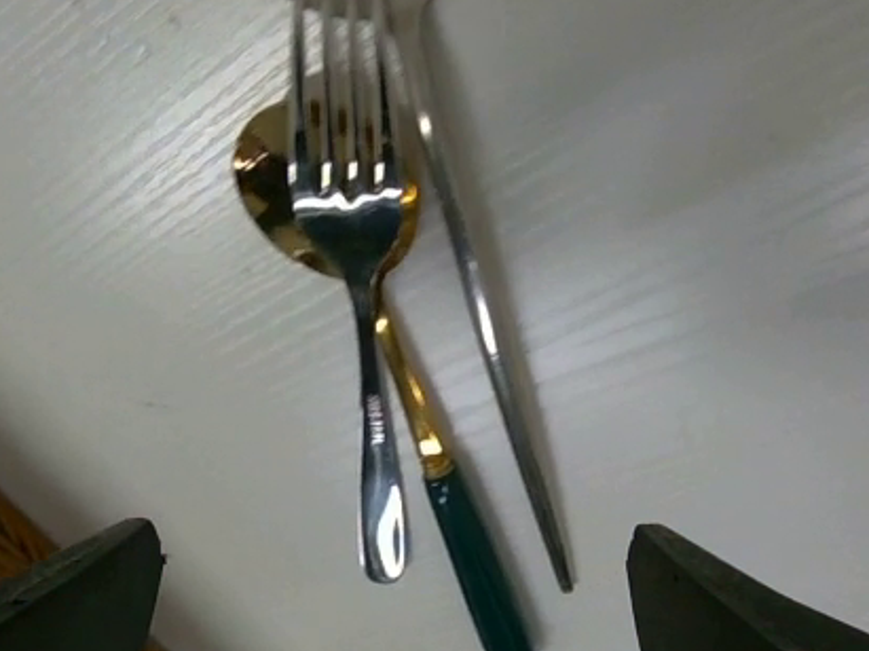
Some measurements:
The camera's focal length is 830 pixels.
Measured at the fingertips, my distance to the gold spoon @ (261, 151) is 9.1 cm.
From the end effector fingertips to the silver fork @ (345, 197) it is 7.7 cm.
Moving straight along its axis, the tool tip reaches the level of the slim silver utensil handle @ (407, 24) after 9.0 cm.
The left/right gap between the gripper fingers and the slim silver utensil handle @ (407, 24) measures 0.2 cm right.
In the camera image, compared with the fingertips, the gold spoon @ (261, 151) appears higher.
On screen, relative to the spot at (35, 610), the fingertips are higher.
